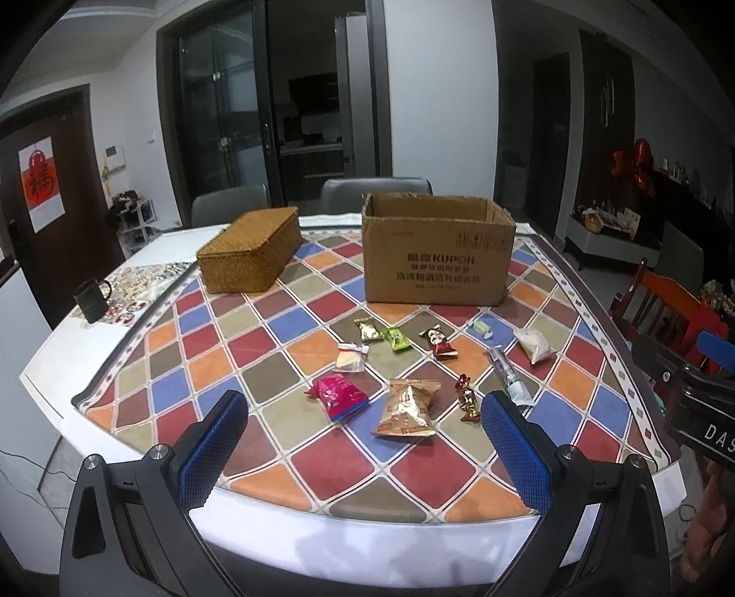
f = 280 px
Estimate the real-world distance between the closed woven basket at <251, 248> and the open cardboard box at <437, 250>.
I'd say 32.0 cm.
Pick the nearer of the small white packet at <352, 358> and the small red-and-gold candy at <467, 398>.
Pretty sure it's the small red-and-gold candy.
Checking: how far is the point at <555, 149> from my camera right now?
The depth is 212.1 cm.
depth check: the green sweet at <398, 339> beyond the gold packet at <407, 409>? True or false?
true
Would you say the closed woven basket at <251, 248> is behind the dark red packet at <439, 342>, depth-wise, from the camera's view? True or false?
true
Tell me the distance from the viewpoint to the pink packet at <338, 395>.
Around 29.4 cm.
